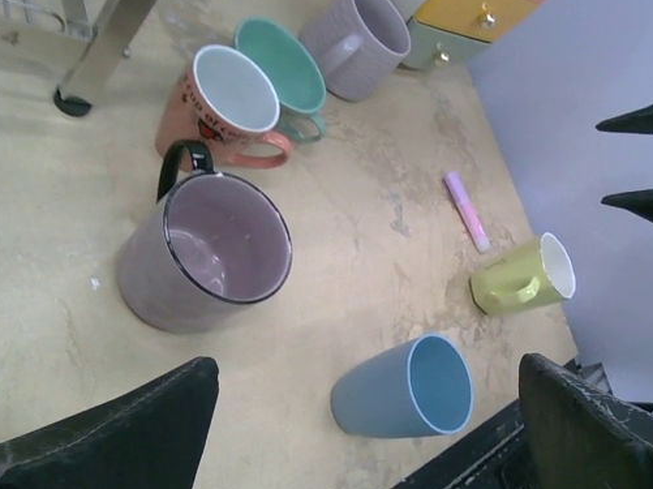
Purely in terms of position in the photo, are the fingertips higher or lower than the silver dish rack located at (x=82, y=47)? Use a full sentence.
In the photo, the fingertips appear lower than the silver dish rack located at (x=82, y=47).
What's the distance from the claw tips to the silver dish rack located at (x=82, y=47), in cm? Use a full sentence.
The gap between the jaw tips and the silver dish rack located at (x=82, y=47) is about 29.5 cm.
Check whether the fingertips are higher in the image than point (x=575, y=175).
No.
